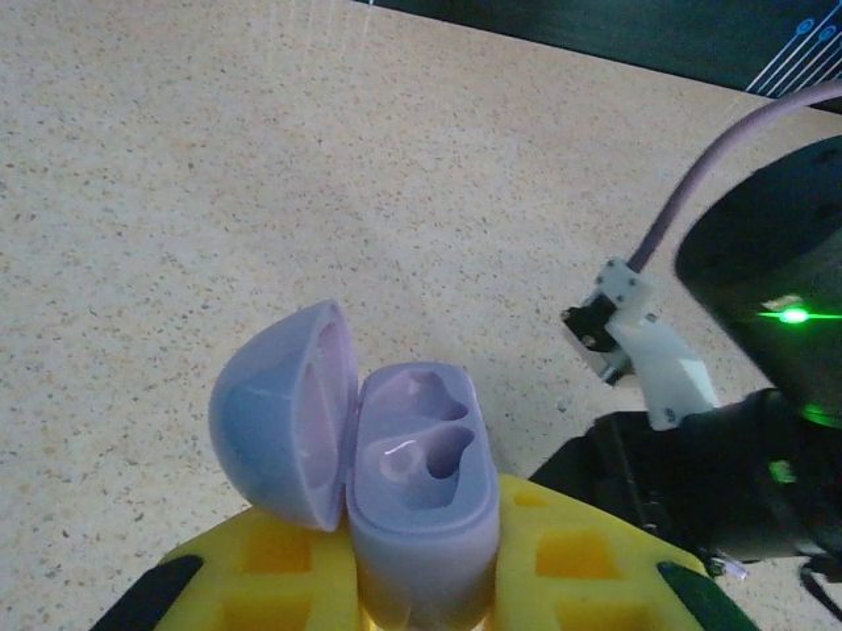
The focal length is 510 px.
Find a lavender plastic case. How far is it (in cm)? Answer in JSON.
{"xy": [303, 443], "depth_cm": 6.2}
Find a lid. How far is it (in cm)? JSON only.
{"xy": [282, 414], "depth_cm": 5.9}
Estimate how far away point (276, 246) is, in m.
0.330
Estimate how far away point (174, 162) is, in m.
0.340
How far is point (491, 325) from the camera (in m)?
0.348
